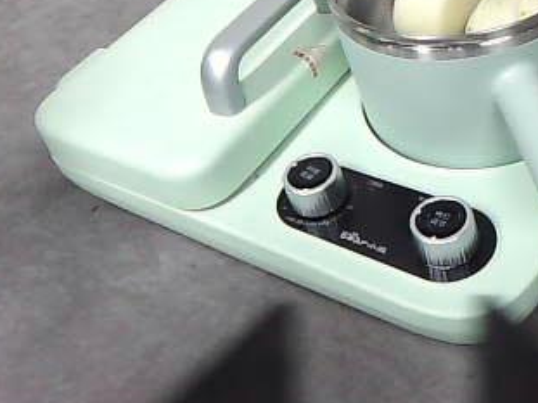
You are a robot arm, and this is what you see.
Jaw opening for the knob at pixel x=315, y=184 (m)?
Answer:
0.032m wide.
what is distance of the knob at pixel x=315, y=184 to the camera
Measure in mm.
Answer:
The camera is 428mm from the knob at pixel x=315, y=184.
